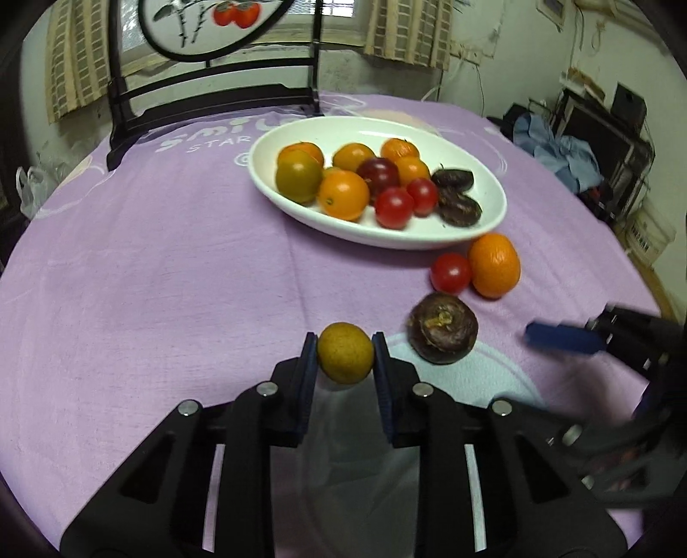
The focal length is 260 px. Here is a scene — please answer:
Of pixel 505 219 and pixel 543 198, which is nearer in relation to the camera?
pixel 505 219

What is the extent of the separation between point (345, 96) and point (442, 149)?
0.282 m

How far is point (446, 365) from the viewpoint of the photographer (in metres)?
0.139

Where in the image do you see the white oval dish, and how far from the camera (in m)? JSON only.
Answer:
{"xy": [494, 189], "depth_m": 0.233}

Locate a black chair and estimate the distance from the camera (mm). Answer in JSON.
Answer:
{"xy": [206, 98], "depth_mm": 315}

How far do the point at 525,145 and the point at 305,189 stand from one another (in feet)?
3.636

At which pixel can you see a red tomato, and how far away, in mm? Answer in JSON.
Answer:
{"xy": [450, 272], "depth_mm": 160}

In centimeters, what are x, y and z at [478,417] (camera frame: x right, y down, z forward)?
(4.3, 4.6, 6.6)

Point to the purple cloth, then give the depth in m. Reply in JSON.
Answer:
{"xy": [150, 266], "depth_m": 0.158}

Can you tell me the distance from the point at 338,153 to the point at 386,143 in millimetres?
65

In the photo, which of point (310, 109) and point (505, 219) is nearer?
point (505, 219)

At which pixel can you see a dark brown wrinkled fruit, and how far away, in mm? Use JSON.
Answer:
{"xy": [442, 329], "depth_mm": 130}

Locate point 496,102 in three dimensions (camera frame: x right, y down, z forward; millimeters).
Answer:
(787, -872, 975)

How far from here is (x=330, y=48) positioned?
0.723 m

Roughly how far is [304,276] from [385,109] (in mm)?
397

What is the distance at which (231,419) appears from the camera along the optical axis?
0.199 ft

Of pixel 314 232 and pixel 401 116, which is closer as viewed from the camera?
pixel 314 232

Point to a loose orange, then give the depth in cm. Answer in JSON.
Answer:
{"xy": [494, 265], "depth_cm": 15.3}

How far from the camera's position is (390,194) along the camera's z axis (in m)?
0.186

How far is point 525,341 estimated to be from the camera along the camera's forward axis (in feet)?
0.497

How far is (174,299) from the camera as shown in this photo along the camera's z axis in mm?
145

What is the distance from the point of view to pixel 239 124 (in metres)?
0.333

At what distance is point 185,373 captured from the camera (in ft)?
0.387
